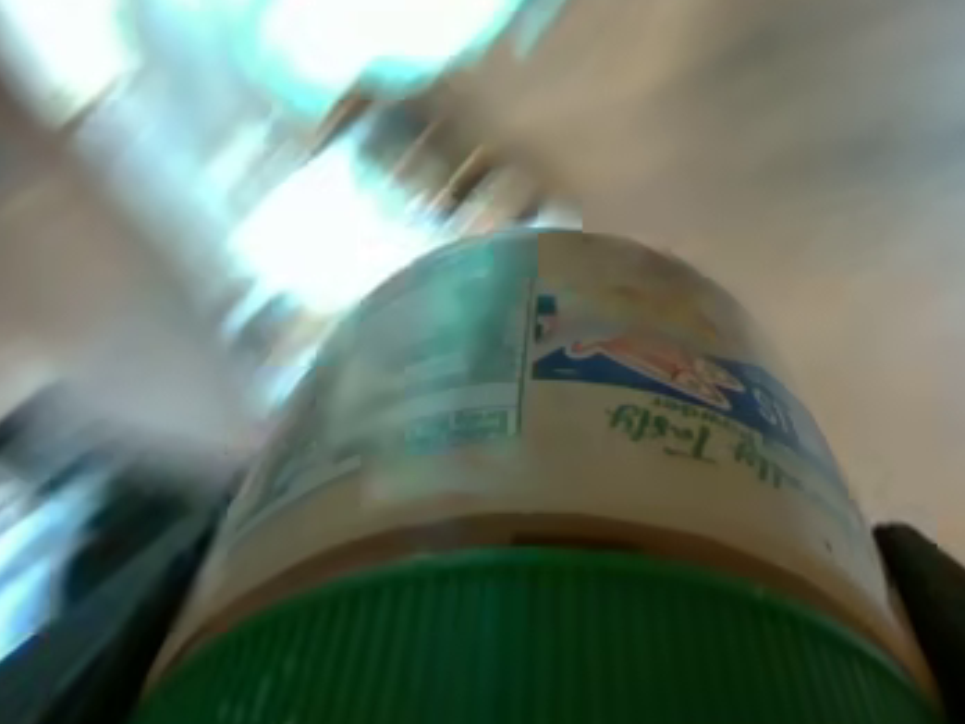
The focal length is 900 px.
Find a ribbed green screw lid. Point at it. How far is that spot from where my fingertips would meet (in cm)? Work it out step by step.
Where the fingertips would meet: at (571, 570), depth ≈ 9.5 cm
Ribbed green screw lid: at (486, 644), depth ≈ 5.8 cm
Ahead = object depth - fingertip depth = 5.8 - 9.5 = -3.7 cm
Right of the fingertips ≈ -0.5 cm
Down from the fingertips ≈ -0.9 cm
Total distance = sqrt(ahead^2 + right^2 + down^2) = sqrt((-3.7)^2 + (-0.5)^2 + (-0.9)^2) = 3.8 cm
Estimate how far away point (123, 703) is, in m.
0.070
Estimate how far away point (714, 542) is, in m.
0.067
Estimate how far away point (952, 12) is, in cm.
15.6
